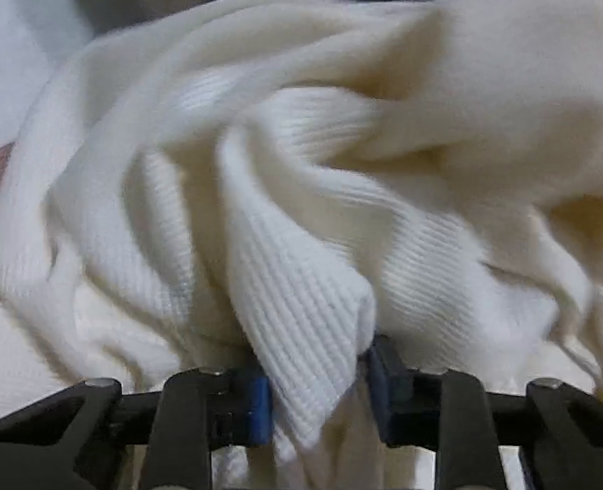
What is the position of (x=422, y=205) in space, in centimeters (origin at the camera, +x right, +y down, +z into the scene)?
(3.1, -1.0, 13.1)

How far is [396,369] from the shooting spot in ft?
0.36

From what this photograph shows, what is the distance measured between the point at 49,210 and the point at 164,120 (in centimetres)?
4.8

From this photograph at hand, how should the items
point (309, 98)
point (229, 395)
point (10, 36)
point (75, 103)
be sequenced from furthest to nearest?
1. point (10, 36)
2. point (75, 103)
3. point (309, 98)
4. point (229, 395)

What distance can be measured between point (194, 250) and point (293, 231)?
2.9cm

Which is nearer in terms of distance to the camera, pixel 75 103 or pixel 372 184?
pixel 372 184

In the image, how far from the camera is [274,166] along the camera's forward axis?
126 mm

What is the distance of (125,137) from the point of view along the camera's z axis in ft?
0.45

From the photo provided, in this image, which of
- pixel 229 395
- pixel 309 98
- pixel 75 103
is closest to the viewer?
pixel 229 395

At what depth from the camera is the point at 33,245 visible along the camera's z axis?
0.14m

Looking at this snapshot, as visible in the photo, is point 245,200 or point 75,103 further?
point 75,103

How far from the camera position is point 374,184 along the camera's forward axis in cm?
12.9

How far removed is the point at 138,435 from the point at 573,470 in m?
0.07

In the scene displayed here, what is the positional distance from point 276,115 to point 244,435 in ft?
0.24

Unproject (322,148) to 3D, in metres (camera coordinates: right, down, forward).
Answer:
(0.005, -0.024, 0.129)

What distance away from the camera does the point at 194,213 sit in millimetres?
136

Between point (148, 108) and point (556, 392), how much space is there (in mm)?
123

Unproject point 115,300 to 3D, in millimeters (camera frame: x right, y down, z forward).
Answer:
(-53, 16, 142)

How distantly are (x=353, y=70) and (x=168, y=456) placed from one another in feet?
0.32

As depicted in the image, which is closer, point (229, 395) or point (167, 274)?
point (229, 395)

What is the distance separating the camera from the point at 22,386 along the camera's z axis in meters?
0.14

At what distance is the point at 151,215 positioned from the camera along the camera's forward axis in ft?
0.45

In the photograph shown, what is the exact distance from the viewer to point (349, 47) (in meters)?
0.12
